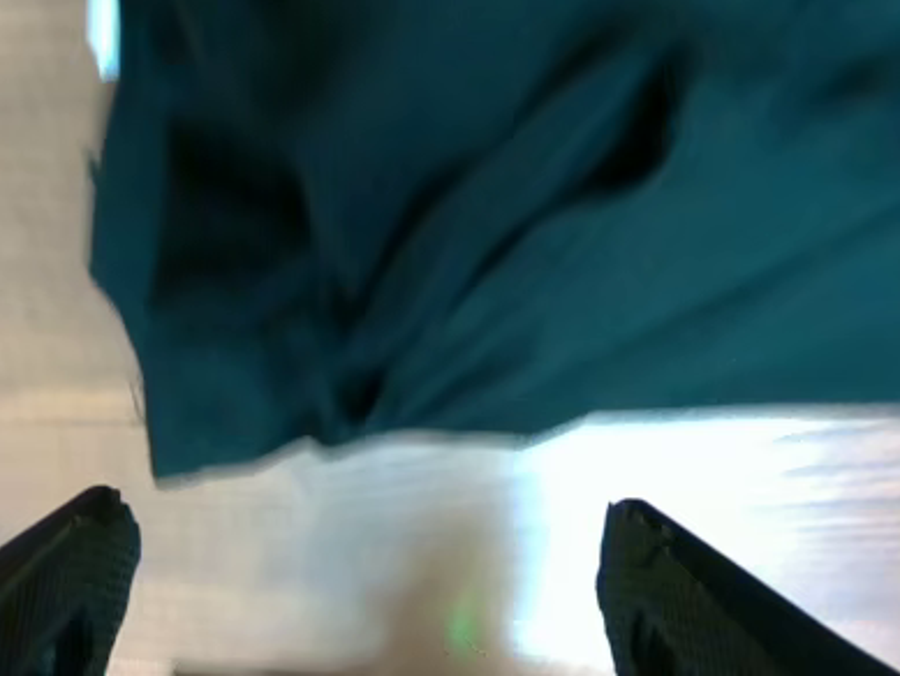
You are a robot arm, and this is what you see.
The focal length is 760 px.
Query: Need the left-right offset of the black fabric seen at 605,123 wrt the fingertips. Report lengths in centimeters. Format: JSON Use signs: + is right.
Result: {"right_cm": 6.8}
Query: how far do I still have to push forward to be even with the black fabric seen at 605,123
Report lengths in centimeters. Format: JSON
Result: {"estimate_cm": 13.8}
